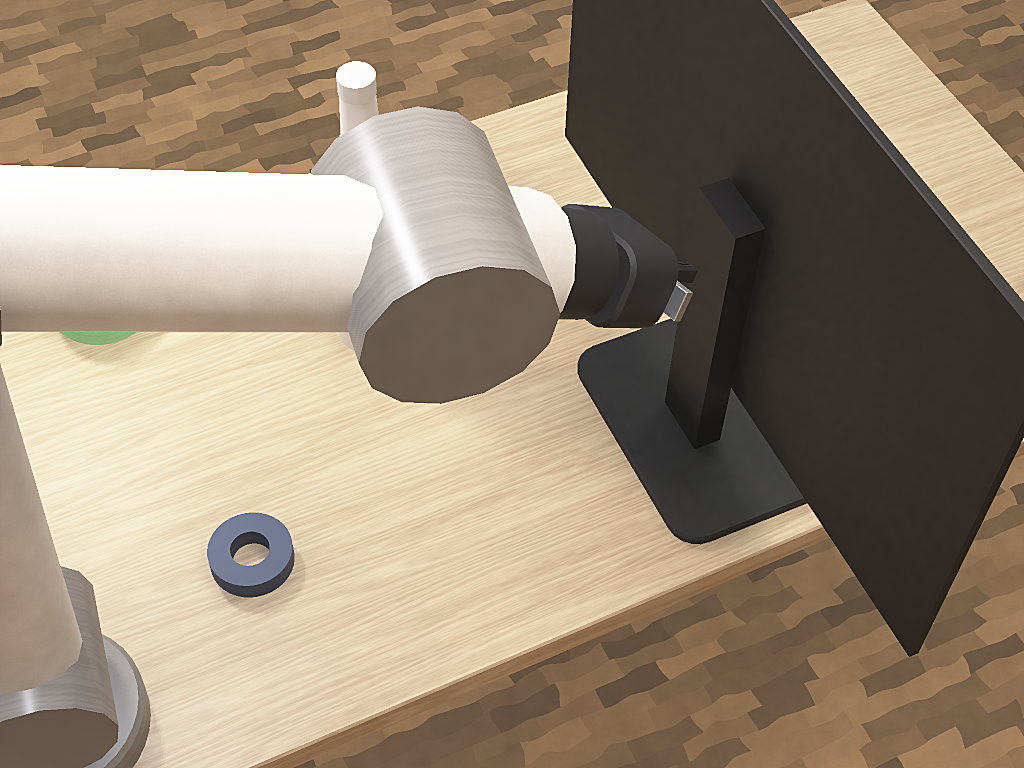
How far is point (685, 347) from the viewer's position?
1.291 m

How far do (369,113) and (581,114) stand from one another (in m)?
0.264

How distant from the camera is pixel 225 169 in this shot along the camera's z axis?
2.529m

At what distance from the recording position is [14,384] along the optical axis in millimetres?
1391

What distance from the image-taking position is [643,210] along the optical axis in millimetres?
1349

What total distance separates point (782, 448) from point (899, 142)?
488 mm

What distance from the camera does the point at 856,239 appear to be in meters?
1.024

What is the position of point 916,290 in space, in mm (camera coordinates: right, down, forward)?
(251, -58, 975)

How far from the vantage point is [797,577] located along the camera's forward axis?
6.890 ft

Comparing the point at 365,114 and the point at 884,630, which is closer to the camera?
the point at 365,114

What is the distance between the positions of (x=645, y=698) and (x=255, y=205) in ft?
4.381

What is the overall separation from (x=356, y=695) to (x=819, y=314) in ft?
1.504

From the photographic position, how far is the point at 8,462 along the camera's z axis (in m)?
0.891

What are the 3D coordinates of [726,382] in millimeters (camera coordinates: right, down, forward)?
(175, -1, 1285)

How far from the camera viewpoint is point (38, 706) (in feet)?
3.452

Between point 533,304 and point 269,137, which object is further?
point 269,137

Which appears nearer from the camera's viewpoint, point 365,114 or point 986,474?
point 986,474
